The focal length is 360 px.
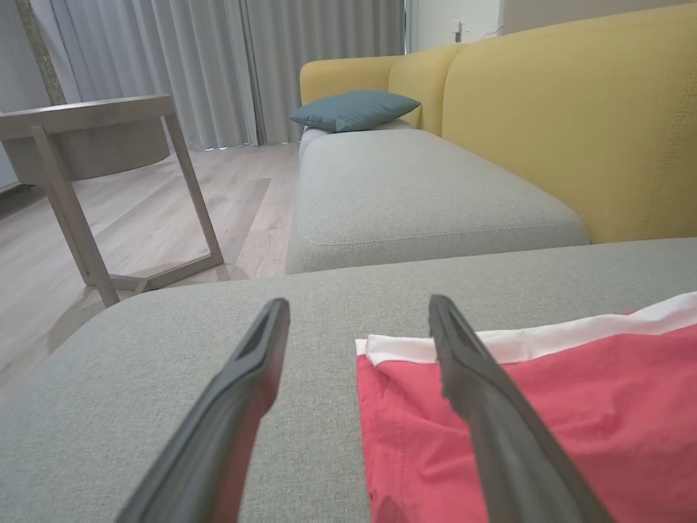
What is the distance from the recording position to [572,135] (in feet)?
2.360

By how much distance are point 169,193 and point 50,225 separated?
62.6 centimetres

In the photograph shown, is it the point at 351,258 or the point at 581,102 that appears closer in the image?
the point at 351,258

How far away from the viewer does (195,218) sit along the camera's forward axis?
178.9 cm

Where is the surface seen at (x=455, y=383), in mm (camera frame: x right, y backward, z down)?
(25, -81, 28)

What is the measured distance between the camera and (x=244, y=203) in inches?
75.78

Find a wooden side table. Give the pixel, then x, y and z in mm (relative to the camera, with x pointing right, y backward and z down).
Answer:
(82, 130), at (-583, -782, -288)

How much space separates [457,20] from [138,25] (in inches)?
108.21

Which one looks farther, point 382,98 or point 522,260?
point 382,98

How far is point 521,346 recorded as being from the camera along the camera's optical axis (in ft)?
0.816

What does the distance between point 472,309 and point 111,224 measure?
1957 mm

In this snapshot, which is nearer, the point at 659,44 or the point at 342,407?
the point at 342,407

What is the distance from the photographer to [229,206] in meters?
1.895

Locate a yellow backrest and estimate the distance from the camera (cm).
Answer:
(619,123), 60.2 cm

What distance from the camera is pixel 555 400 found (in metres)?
0.205

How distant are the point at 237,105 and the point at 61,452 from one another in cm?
371.5

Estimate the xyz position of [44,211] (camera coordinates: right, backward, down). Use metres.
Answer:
(-1.771, -2.059, -0.291)

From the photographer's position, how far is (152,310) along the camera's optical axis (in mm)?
402

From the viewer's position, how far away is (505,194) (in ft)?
2.286

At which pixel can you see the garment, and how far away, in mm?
(619,407), 192 mm
